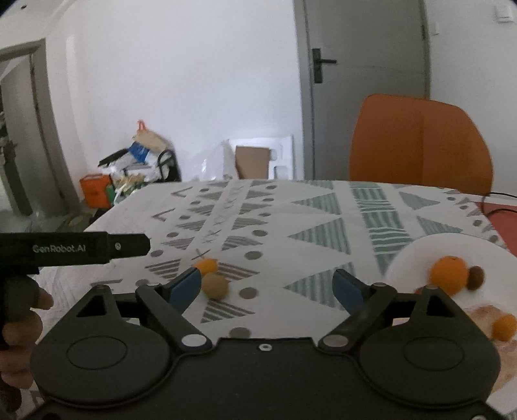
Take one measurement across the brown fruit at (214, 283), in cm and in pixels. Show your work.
True span ≈ 2.5 cm
Endpoints: (213, 299), (215, 273)
Span in the image = sqrt((215 - 213)^2 + (299 - 273)^2) = 26 px
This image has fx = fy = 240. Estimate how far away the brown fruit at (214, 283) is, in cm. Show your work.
Depth = focal length * true span / span in the image = 240 * 2.5 / 26 = 23.1 cm
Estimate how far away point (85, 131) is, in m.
1.85
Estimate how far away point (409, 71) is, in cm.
115.2
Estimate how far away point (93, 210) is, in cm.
207.4
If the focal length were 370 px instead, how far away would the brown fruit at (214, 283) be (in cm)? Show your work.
Depth = focal length * true span / span in the image = 370 * 2.5 / 26 = 35.6 cm
